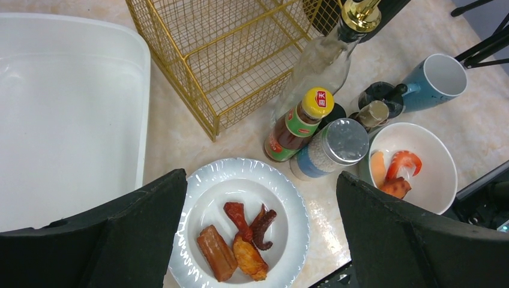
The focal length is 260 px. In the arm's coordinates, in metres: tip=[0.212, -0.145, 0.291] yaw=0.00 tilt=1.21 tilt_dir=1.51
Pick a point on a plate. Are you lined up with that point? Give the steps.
Plate: at (240, 180)
Going straight down, the gripper lands at: (232, 211)
Error right in the image ≈ 0.011 m
Error up in the image ≈ 0.046 m
Image right, in the arm's axes = (cos(yaw), sin(yaw)) = (cos(0.00), sin(0.00)) = (1.000, 0.000)
Image up, in the arm's axes = (-sin(yaw), cos(yaw)) = (0.000, 1.000)
Move = error right × image right + error up × image up = 0.011 × (1.000, 0.000) + 0.046 × (0.000, 1.000) = (0.011, 0.046) m
New position = tip + move = (0.212, -0.145) + (0.011, 0.046) = (0.223, -0.099) m
Length of the move = √(0.011² + 0.046²) = 0.047 m
Lined up (within 0.02 m)? 0.047 ≥ 0.02, so no
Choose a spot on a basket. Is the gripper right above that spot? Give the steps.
Basket: at (195, 27)
Going straight down, the gripper lands at: (232, 211)
Error right in the image ≈ -0.084 m
Error up in the image ≈ 0.343 m
Image right, in the arm's axes = (cos(yaw), sin(yaw)) = (cos(0.00), sin(0.00)) = (1.000, 0.000)
Image up, in the arm's axes = (-sin(yaw), cos(yaw)) = (0.000, 1.000)
Move = error right × image right + error up × image up = -0.084 × (1.000, 0.000) + 0.343 × (0.000, 1.000) = (-0.084, 0.343) m
New position = tip + move = (0.212, -0.145) + (-0.084, 0.343) = (0.128, 0.198) m
Length of the move = √((-0.084)² + 0.343²) = 0.353 m
Lined up (within 0.02 m)? 0.353 ≥ 0.02, so no
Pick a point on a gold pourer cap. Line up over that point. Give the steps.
Gold pourer cap: at (361, 15)
Going straight down, the gripper lands at: (232, 211)
Error right in the image ≈ 0.090 m
Error up in the image ≈ 0.145 m
Image right, in the arm's axes = (cos(yaw), sin(yaw)) = (cos(0.00), sin(0.00)) = (1.000, 0.000)
Image up, in the arm's axes = (-sin(yaw), cos(yaw)) = (0.000, 1.000)
Move = error right × image right + error up × image up = 0.090 × (1.000, 0.000) + 0.145 × (0.000, 1.000) = (0.090, 0.145) m
New position = tip + move = (0.212, -0.145) + (0.090, 0.145) = (0.302, 0.000) m
Length of the move = √(0.090² + 0.145²) = 0.171 m
Already lined up (within 0.02 m)? 0.171 ≥ 0.02, so no
